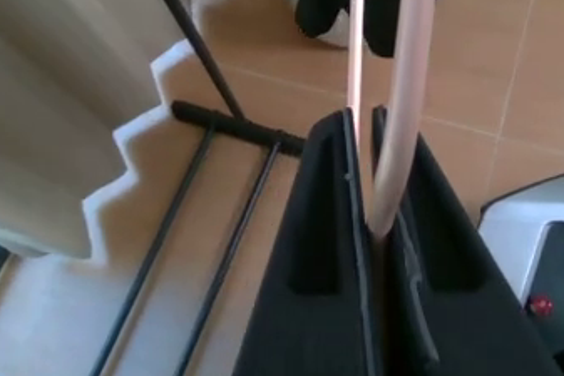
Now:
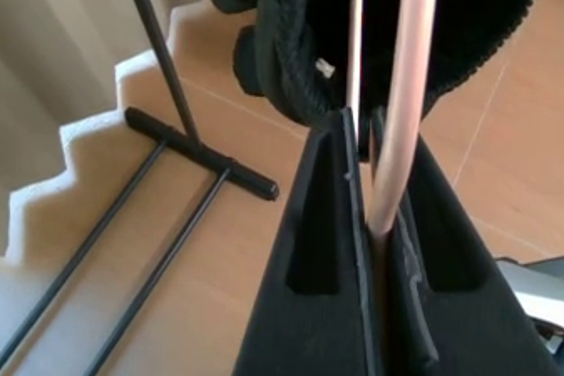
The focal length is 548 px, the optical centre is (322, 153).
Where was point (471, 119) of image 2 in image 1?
[509, 47]
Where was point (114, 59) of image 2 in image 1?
[149, 58]
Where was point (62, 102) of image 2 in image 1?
[111, 109]
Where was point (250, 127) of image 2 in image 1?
[291, 98]
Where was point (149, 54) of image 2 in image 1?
[183, 45]
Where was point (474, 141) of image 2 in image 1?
[516, 68]
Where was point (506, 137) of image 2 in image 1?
[548, 58]
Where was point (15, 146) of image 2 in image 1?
[78, 154]
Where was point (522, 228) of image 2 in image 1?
out of view
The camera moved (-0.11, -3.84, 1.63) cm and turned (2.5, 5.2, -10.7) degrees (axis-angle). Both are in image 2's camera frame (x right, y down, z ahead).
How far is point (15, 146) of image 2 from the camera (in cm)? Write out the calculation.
Same point in image 1: (78, 154)
Lens distortion: small
Without the rotation = (78, 154) rotated by (-2.5, -5.2, 10.7) degrees = (18, 126)
Shift in y = 126 - 146 = -20 px
Pixels from centre = 126 - 153 = -27 px
Depth = (focal length * move down - pixels from centre * move ahead) / shift = (548 * (-3.84) - (-27) * 1.63) / (-20) = (-2104.32 - (-44.01)) / (-20) = -2060.31 / (-20) = 103.0 cm
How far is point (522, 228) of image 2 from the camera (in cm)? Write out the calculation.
Same point in image 1: out of view, so can't triangulate
Estimated depth ~ 121.4 cm
